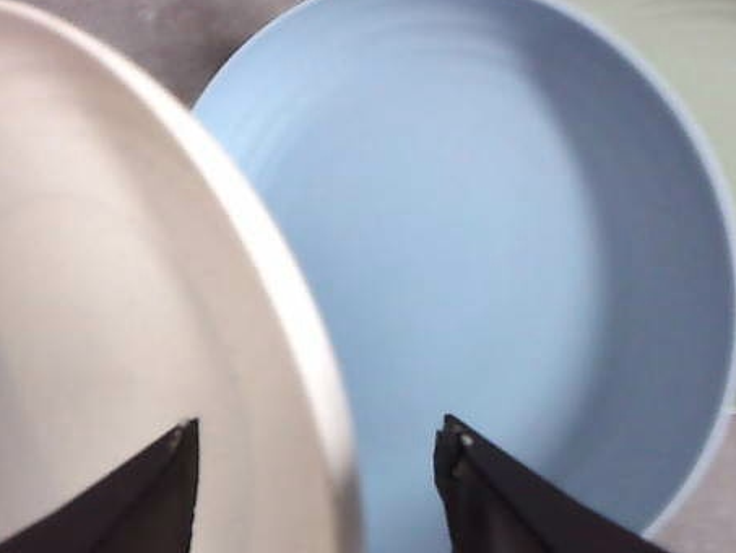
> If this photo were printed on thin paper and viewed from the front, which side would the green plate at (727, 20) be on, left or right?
Right
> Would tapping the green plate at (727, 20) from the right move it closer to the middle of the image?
Yes
